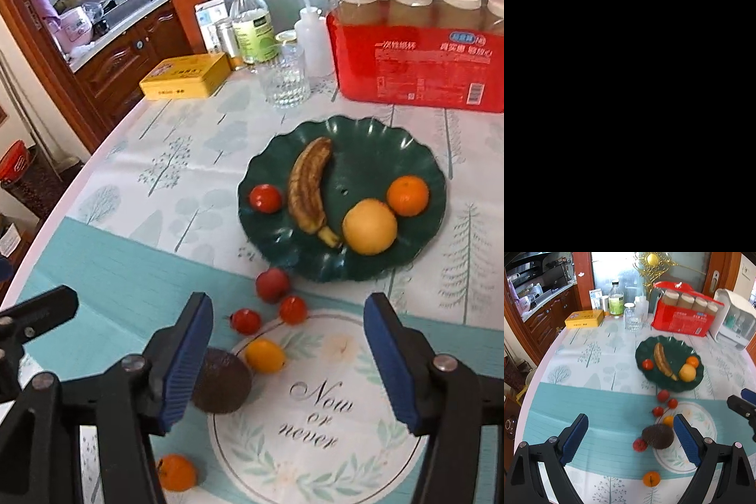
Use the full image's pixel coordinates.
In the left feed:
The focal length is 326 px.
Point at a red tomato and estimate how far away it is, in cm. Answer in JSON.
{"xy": [265, 198], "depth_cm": 36.7}
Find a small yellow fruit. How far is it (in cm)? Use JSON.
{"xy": [265, 355], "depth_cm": 26.8}
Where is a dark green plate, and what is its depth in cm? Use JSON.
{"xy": [287, 241], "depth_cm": 35.3}
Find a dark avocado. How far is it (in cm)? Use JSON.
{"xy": [223, 386], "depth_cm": 23.4}
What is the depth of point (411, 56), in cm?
38.3
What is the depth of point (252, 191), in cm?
37.4
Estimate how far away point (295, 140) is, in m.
0.434
